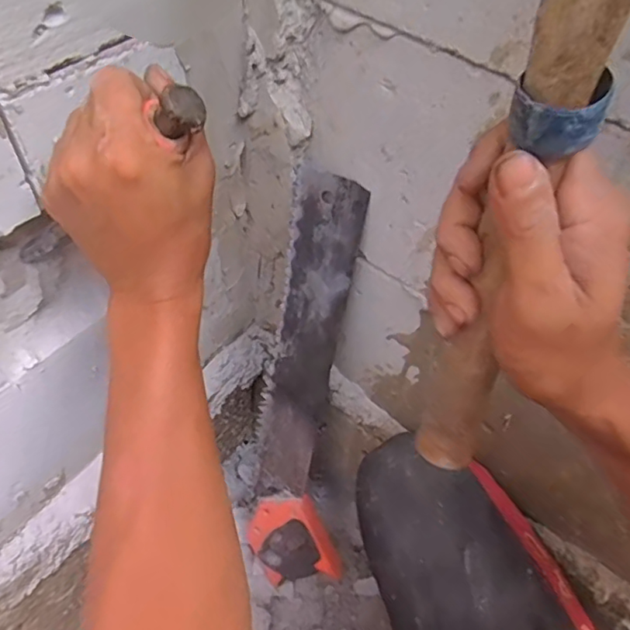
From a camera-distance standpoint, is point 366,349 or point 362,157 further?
point 366,349

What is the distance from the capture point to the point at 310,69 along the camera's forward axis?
16.79 inches

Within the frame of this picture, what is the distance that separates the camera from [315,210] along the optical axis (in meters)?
0.486

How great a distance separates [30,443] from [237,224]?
27.2 centimetres

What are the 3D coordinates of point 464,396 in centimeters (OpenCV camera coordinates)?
(8.5, 4.7, 32.2)

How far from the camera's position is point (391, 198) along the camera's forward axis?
0.450m

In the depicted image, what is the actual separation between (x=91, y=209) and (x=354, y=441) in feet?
1.595

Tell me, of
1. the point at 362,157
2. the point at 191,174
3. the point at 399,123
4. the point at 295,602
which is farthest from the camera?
the point at 295,602

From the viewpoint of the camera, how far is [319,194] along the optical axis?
479 mm

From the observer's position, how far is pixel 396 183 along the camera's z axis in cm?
43.8

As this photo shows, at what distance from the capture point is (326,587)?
76.6cm

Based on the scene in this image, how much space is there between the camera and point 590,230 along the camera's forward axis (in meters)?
0.222

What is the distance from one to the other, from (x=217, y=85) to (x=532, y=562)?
476mm

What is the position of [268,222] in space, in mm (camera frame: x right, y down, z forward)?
(-44, -89, 545)

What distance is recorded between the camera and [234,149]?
1.594ft

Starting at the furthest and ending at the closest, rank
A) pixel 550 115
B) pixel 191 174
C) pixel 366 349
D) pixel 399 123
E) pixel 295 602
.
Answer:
pixel 295 602 → pixel 366 349 → pixel 399 123 → pixel 191 174 → pixel 550 115

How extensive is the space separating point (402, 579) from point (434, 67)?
0.412m

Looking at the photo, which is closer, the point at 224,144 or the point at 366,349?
the point at 224,144

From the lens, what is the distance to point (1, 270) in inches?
15.83

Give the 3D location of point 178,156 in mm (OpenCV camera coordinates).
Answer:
(-74, -85, 304)

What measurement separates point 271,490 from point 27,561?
0.266m

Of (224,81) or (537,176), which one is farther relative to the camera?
(224,81)

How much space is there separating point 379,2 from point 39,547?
556 mm
